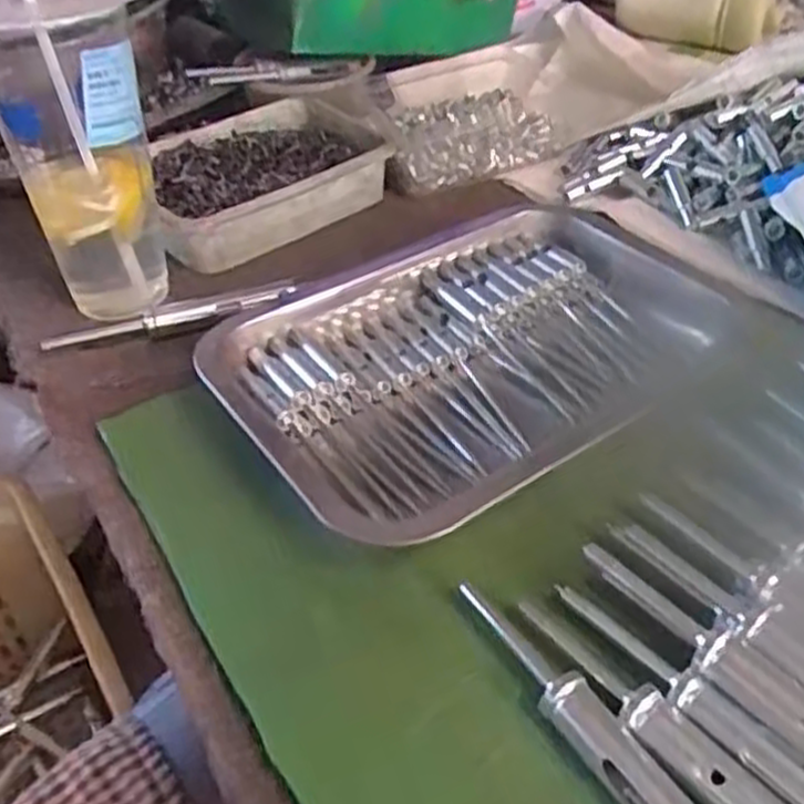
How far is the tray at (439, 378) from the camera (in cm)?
45.7
